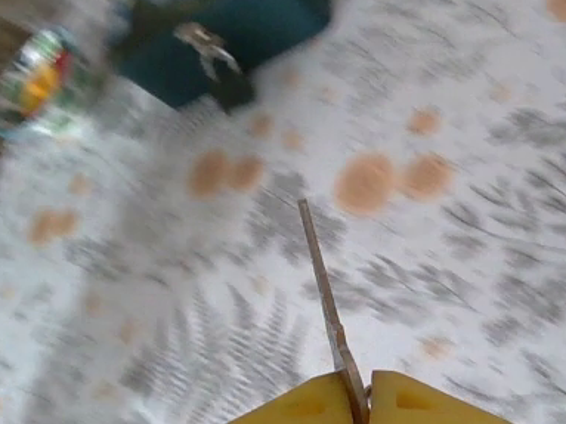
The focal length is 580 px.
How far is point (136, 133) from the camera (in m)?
0.53
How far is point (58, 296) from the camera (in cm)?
49.0
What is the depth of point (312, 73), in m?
0.43
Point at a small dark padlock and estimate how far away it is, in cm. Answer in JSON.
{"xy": [229, 84], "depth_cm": 44.3}
